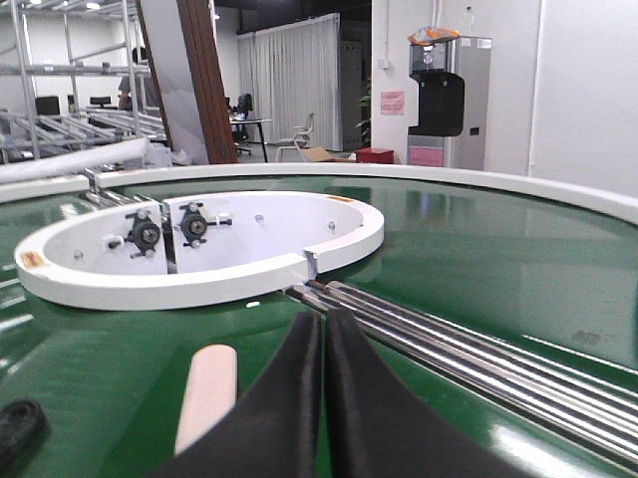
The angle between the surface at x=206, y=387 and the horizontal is 3°.
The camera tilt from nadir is 73°.
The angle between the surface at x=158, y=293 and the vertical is 5°.
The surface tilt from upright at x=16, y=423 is 73°.
